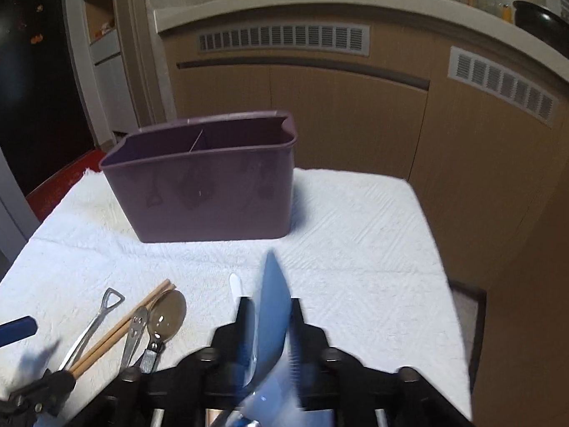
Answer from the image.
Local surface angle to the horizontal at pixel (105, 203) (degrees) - 0 deg
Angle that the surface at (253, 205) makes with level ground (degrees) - 90 deg
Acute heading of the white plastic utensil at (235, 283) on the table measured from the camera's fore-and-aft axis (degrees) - 15 deg
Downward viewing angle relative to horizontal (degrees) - 41 deg
